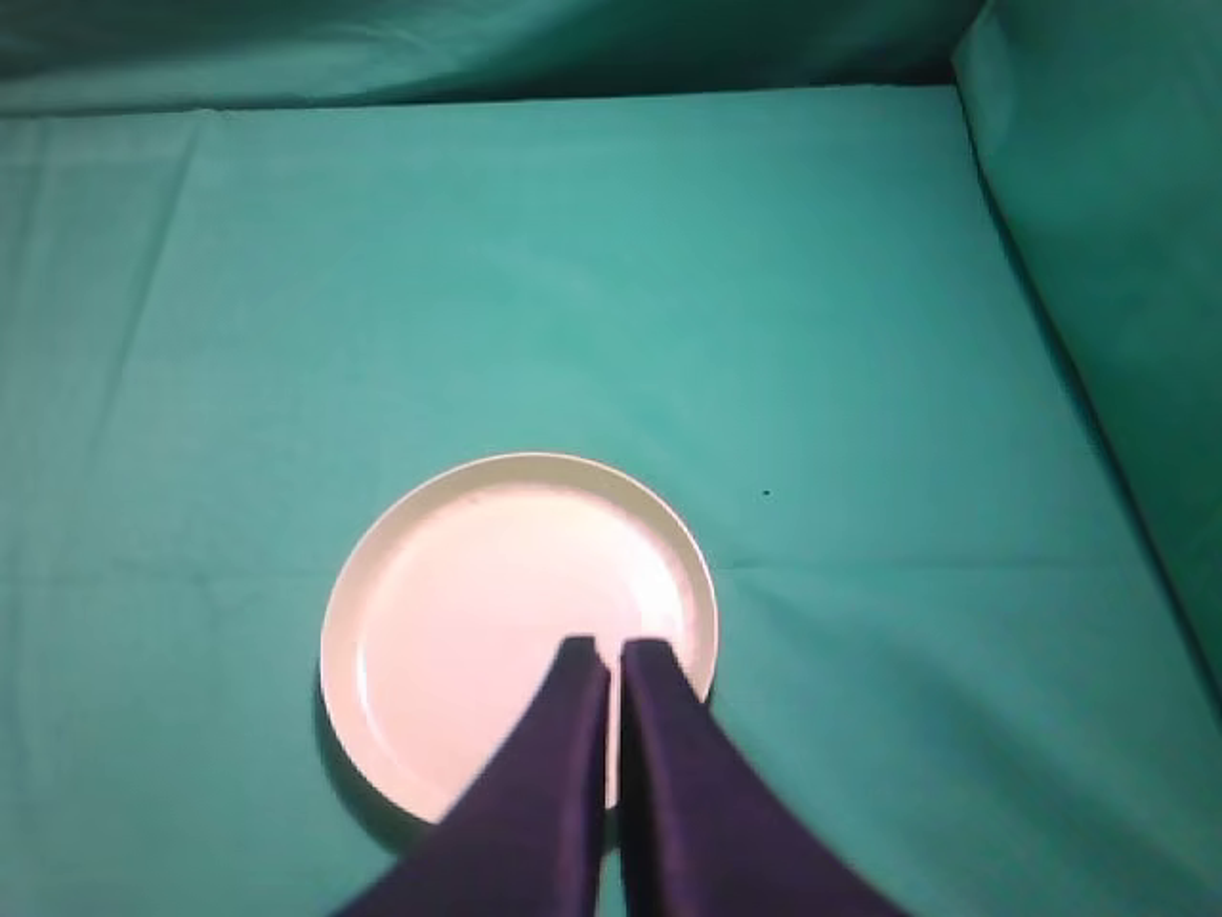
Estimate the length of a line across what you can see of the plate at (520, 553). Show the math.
Real size: about 18.5 cm
Edges: (320, 650), (716, 615)
Apparent size = sqrt((716 - 320)^2 + (650 - 615)^2) = 398 px
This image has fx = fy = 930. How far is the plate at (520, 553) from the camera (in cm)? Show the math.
Distance = focal length * real size / apparent size = 930 * 18.5 / 398 = 43.2 cm
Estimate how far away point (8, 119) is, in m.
0.682
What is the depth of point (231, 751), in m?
0.439
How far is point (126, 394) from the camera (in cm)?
55.0
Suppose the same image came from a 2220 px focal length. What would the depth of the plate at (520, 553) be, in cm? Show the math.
Distance = focal length * real size / apparent size = 2220 * 18.5 / 398 = 103.2 cm
